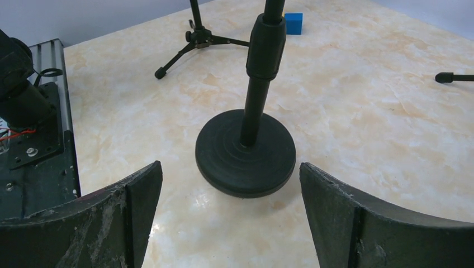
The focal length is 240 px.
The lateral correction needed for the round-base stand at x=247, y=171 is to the right.
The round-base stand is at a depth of 0.242 m.
